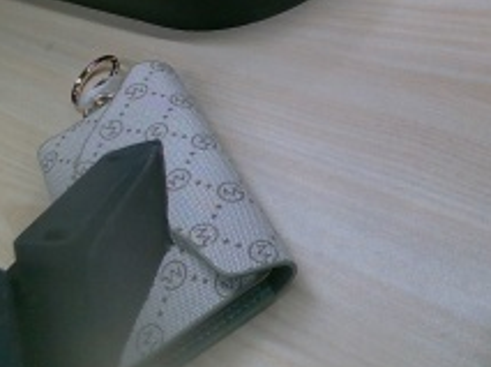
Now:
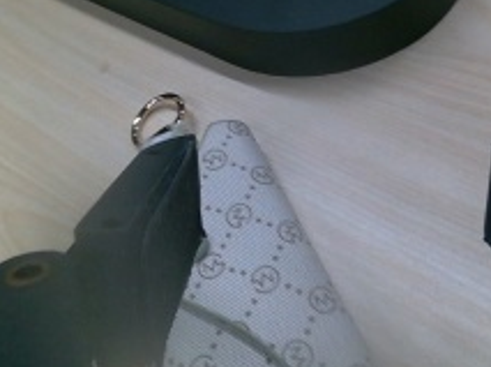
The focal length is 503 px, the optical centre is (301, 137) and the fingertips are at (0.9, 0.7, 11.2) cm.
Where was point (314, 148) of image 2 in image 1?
[238, 85]
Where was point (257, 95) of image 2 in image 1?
[186, 49]
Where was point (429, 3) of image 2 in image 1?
out of view
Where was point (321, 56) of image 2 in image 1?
[242, 3]
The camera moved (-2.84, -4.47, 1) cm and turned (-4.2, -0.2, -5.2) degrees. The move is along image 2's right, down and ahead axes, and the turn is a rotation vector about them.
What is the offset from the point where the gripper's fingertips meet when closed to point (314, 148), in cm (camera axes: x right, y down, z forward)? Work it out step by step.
In image 1: (238, 85)
Lens distortion: small
Without the rotation = (238, 85) rotated by (4.2, 0.2, 5.2) degrees = (246, 42)
Shift in y = 42 - 148 = -106 px
Pixels from centre = 42 - 137 = -95 px
Depth = (focal length * move down - pixels from centre * move ahead) / shift = (503 * (-4.47) - (-95) * 1) / (-106) = (-2248.41 - (-95)) / (-106) = -2153.41 / (-106) = 20.3 cm
Right of the camera = (x - centre x) * depth / focal length = (314 - 301) * 20.3 / 503 = 0.5 cm
Down from the camera = (y - centre y) * depth / focal length = (148 - 137) * 20.3 / 503 = 0.4 cm
From the fingertips = (right, down, depth) - fingertips = (0.5, 0.4, 20.3) - (0.9, 0.7, 11.2) = (-0.4, -0.3, 9.1) cm
Would closing now pinch that exact spot? no
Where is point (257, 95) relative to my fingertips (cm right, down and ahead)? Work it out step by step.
In image 1: (186, 49)
Lens distortion: small
Without the rotation = (186, 49) rotated by (4.2, 0.2, 5.2) degrees = (196, 0)
Shift in y = 0 - 95 = -95 px
Pixels from centre = 0 - 137 = -137 px
Depth = (focal length * move down - pixels from centre * move ahead) / shift = (503 * (-4.47) - (-137) * 1) / (-95) = (-2248.41 - (-137)) / (-95) = -2111.41 / (-95) = 22.2 cm
Right of the camera = (x - centre x) * depth / focal length = (257 - 301) * 22.2 / 503 = -1.9 cm
Down from the camera = (y - centre y) * depth / focal length = (95 - 137) * 22.2 / 503 = -1.9 cm
From the fingertips = (right, down, depth) - fingertips = (-1.9, -1.9, 22.2) - (0.9, 0.7, 11.2) = (-2.8, -2.6, 11.0) cm
Would closing now pinch that exact spot? no
